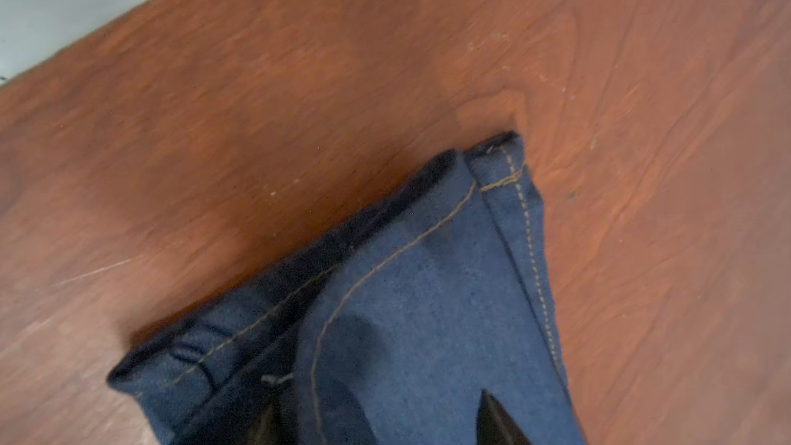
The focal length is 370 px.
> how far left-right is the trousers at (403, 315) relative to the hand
Right: 0.3 in.
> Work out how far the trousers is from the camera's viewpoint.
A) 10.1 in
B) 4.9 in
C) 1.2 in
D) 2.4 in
B) 4.9 in
